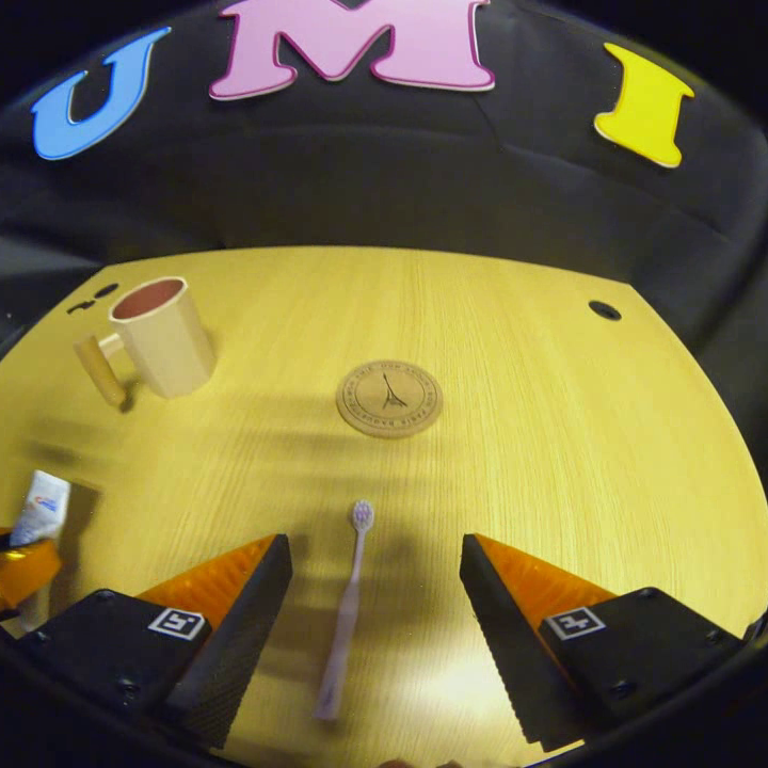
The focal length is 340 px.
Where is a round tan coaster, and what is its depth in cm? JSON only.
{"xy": [388, 398], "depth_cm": 28.6}
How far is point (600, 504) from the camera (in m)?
0.207
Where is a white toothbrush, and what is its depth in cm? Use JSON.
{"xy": [350, 617], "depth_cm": 16.1}
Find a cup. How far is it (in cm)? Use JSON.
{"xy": [161, 334], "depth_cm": 23.9}
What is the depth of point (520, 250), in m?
0.461
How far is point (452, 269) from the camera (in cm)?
47.1
